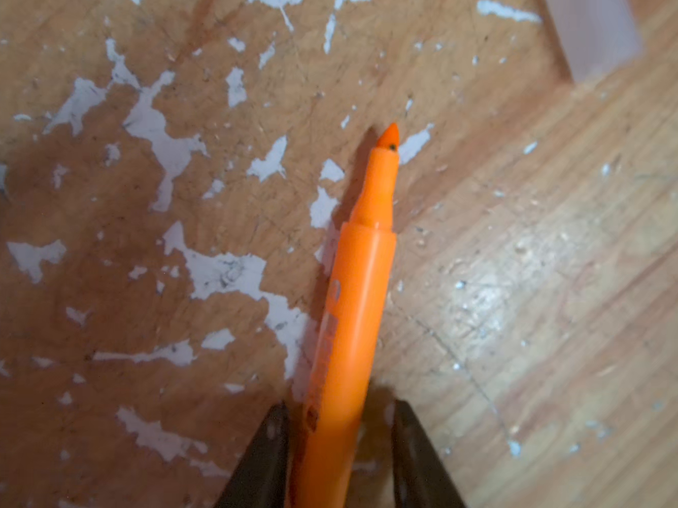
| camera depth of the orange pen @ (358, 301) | 8.5 cm |
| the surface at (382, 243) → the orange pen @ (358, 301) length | 1.5 cm |
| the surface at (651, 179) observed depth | 9.8 cm |
